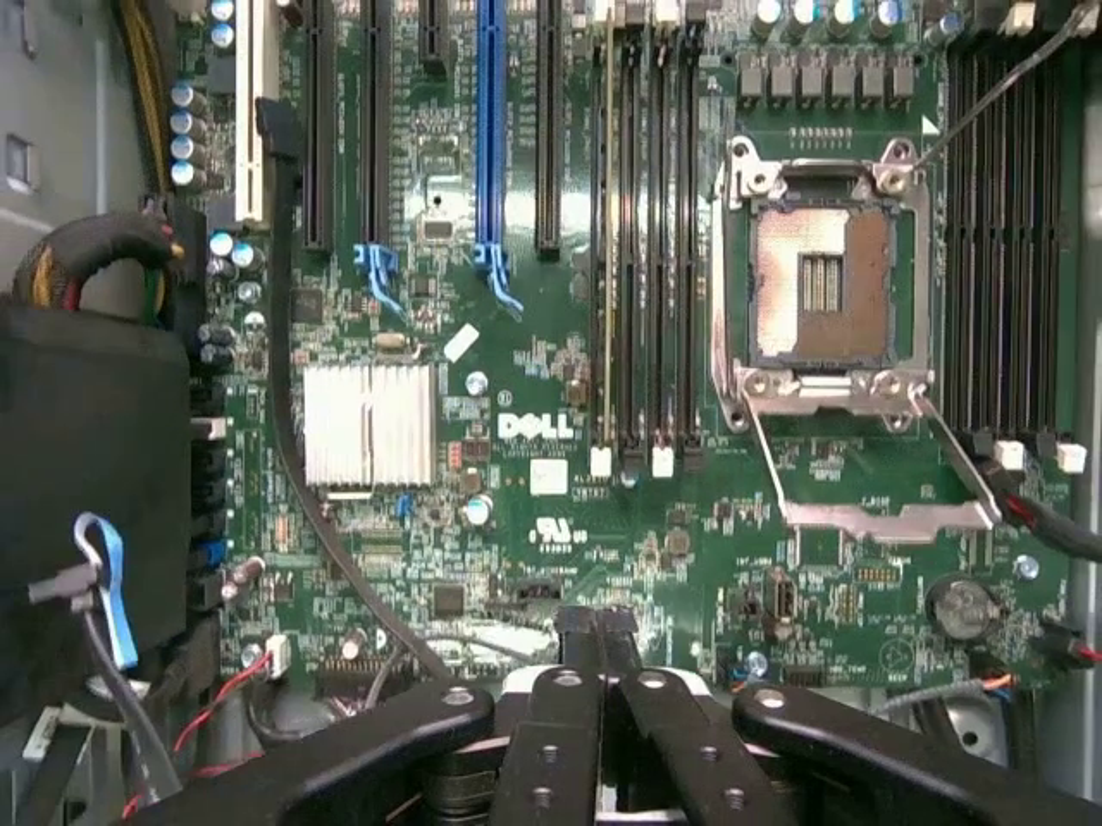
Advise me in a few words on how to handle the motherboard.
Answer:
Ground yourself and hold it by the edges.
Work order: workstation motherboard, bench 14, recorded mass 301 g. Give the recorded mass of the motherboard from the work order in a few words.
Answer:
301 g
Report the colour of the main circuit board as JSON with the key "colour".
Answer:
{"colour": "green"}
Need depth of the bare processor socket at pixel (823, 276) from the camera. A rough figure will do. Answer in a sentence.
Answer:
The camera is 0.24 m from the bare processor socket at pixel (823, 276).
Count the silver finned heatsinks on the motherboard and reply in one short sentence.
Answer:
There is one silver finned heatsink.
